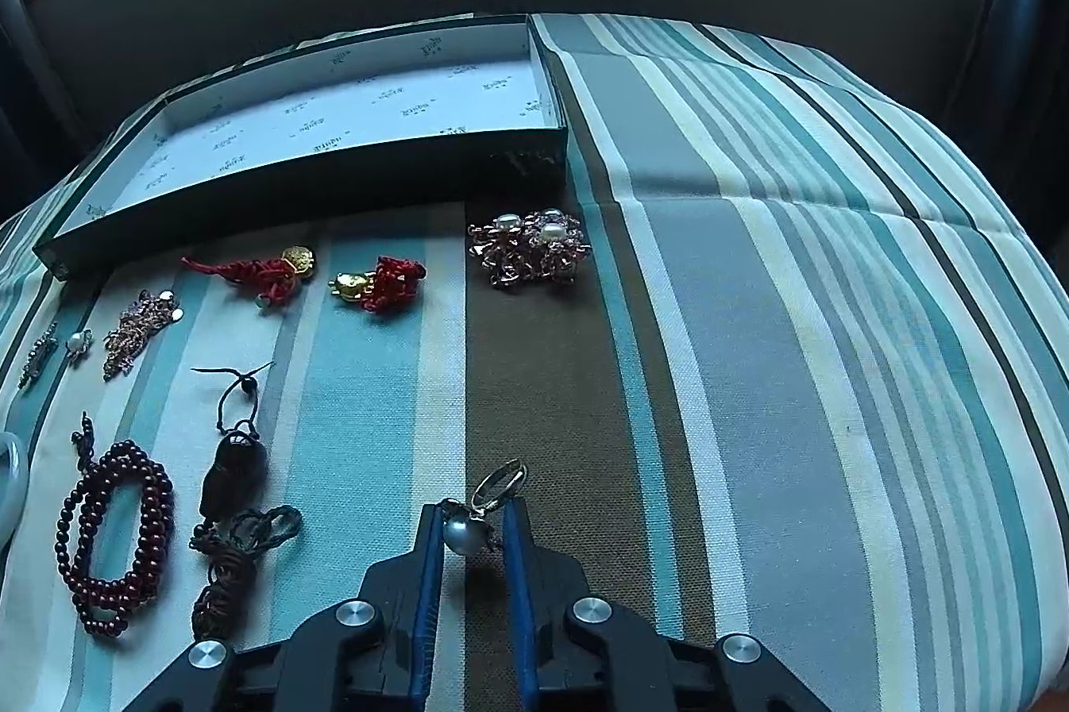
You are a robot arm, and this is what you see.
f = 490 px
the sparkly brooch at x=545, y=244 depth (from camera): 16.6 centimetres
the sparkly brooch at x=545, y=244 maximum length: 4.4 centimetres
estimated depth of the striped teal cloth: 13.6 centimetres
